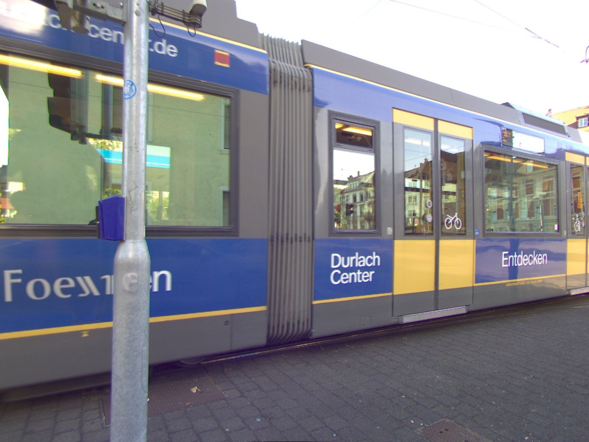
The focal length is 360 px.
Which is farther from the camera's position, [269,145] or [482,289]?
[482,289]

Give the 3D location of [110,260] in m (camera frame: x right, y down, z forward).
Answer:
(-1.35, 0.28, 2.63)

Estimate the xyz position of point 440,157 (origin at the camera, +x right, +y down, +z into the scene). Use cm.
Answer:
(191, -80, 479)

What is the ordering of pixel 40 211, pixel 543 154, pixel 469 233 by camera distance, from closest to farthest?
pixel 40 211, pixel 469 233, pixel 543 154

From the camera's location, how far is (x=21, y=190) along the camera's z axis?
8.49 feet

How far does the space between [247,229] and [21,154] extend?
1883 millimetres

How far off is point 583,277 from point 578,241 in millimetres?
647

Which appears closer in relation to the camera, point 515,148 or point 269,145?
point 269,145

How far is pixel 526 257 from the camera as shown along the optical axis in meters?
5.76

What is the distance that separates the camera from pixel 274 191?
3506mm

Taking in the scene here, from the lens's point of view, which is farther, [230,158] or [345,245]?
[345,245]

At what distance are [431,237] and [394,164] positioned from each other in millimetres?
3072

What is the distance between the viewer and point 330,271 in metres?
3.71

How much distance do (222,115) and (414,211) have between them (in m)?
2.55

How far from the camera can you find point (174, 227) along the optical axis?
2.92m

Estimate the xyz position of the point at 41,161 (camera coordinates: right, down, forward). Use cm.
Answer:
(-200, -45, 283)

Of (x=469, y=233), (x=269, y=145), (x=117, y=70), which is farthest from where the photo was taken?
(x=469, y=233)

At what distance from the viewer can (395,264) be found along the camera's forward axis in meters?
4.25

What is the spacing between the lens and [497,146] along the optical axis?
17.7ft

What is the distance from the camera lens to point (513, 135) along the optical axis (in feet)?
18.4

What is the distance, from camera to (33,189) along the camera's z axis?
2421mm

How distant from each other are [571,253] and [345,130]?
533 centimetres

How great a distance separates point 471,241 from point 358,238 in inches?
82.2
